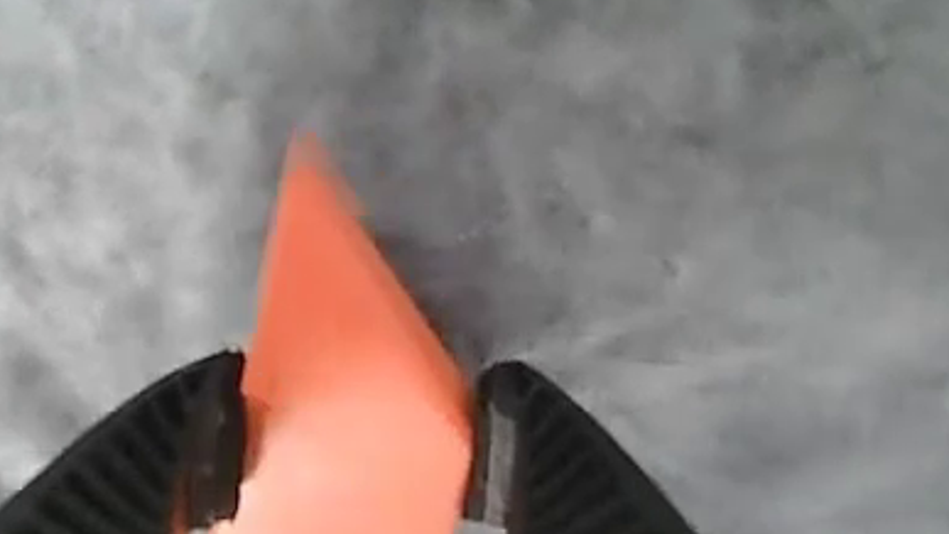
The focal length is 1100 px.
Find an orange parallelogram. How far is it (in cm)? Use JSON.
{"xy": [351, 491], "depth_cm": 12.0}
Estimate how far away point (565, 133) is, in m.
0.117
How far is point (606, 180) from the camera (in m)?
0.119
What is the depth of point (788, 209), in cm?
12.0
